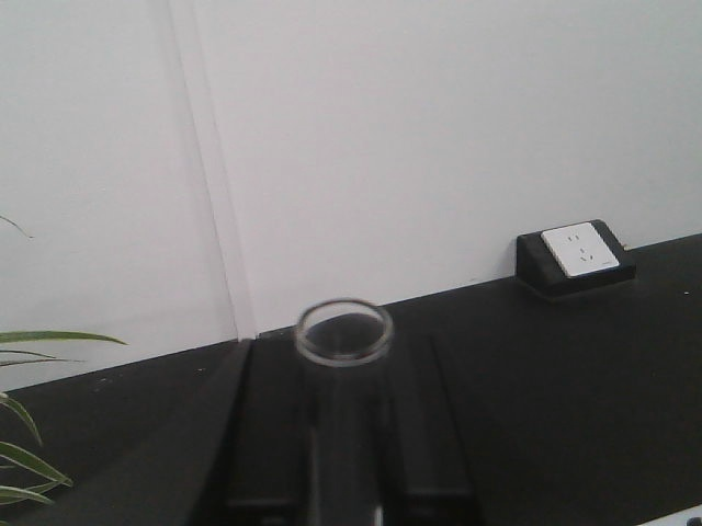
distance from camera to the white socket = 0.824 m
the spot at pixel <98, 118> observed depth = 0.641 m
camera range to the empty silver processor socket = not visible
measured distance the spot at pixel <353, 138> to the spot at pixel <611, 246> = 0.434 m
